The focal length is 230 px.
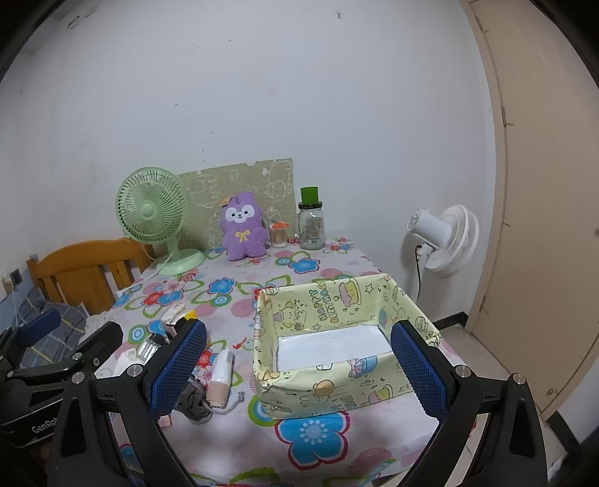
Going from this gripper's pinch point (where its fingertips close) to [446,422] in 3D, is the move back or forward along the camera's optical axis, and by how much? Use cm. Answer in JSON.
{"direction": "back", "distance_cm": 8.6}

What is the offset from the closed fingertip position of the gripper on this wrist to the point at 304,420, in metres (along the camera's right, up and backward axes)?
(0.007, -0.156, -0.093)

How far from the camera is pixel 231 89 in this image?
60.2cm

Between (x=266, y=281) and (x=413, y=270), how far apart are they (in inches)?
29.27

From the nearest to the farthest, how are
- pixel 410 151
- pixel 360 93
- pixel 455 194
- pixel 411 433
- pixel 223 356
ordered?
pixel 411 433
pixel 223 356
pixel 360 93
pixel 410 151
pixel 455 194

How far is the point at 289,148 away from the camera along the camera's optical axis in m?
0.713

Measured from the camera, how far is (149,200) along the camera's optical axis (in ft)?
1.620

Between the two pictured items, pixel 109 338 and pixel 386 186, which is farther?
pixel 386 186

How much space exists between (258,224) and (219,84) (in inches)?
20.31

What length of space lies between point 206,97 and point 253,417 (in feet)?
2.824

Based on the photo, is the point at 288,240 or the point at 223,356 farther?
the point at 288,240

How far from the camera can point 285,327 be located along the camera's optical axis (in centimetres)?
34.1

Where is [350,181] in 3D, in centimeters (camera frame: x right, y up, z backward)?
(18.9, 27.0, -78.6)

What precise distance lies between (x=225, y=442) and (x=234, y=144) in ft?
2.541

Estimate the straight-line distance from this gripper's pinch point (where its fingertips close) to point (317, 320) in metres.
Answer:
0.221

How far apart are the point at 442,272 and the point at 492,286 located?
620 millimetres

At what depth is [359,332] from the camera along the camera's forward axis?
0.346 meters

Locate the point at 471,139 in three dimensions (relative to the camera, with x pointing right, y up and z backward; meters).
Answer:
(0.830, 0.559, -0.759)

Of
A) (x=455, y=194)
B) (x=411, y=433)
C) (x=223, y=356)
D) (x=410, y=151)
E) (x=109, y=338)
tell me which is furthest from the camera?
(x=455, y=194)

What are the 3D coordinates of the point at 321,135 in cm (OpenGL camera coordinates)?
(8.0, 41.7, -70.9)

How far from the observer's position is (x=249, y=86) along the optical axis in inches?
23.91

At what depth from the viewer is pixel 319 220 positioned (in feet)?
2.230

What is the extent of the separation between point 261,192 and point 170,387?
74.6 cm

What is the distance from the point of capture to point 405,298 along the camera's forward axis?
27.3 cm

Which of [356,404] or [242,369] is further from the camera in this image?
[242,369]

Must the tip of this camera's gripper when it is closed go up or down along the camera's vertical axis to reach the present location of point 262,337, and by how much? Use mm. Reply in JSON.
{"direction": "down", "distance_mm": 53}

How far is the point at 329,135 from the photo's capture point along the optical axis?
2.337ft
